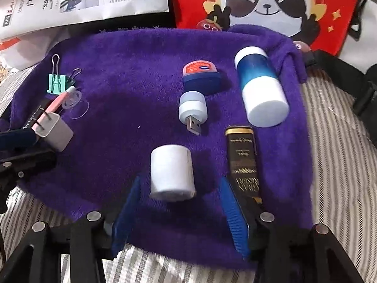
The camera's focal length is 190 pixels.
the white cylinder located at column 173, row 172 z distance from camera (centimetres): 12
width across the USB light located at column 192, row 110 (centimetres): 2
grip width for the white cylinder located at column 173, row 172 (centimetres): 3
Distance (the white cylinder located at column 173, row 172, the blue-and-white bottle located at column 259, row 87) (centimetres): 9
